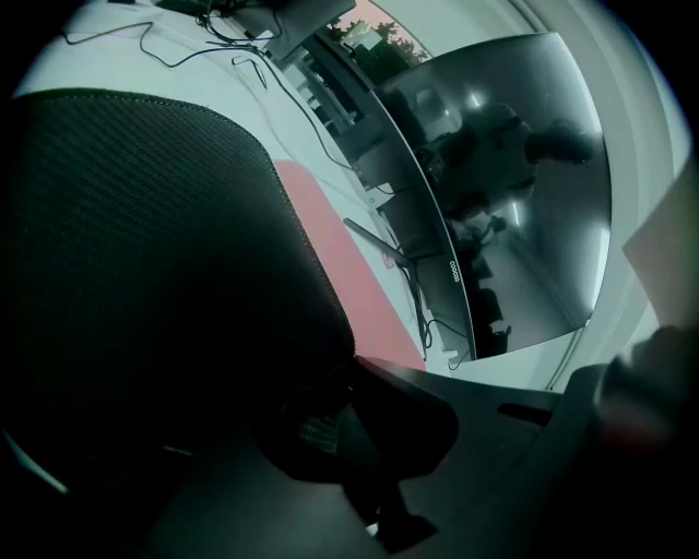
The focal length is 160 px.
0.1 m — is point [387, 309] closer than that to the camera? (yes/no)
no
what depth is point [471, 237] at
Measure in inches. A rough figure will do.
9 in
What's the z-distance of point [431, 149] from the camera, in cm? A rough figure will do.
17 cm
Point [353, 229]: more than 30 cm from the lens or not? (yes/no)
no
